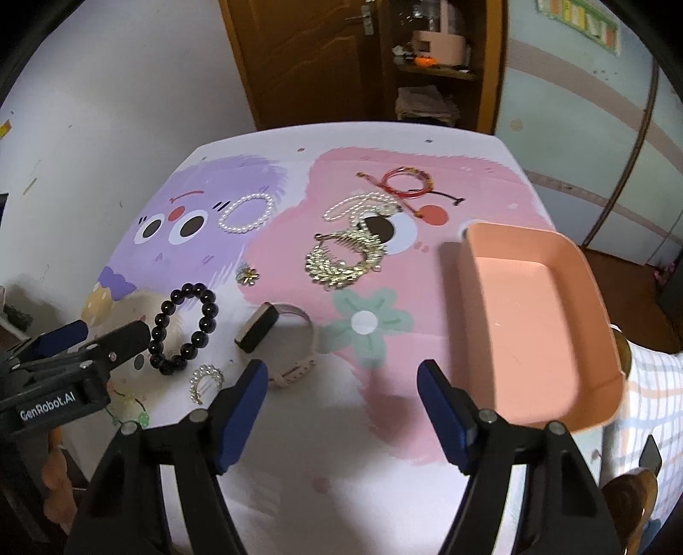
Query: In this image, is the spot at pixel column 337, row 82 over 2m away from the camera?
Result: No.
Query: What's the camera's distance to the spot at pixel column 481, row 120 (m)?
Result: 0.670m.
Query: From the camera's viewpoint, is the spot at pixel column 338, row 477 closer in than the spot at pixel column 340, row 98?
Result: Yes.
Query: which is deeper the spot at pixel column 553, row 404 or the spot at pixel column 269, row 236
Result: The spot at pixel column 269, row 236.
Query: Give me the direct distance from the spot at pixel column 264, row 498 to the spot at pixel column 340, row 98. [m]
Result: 1.725m.
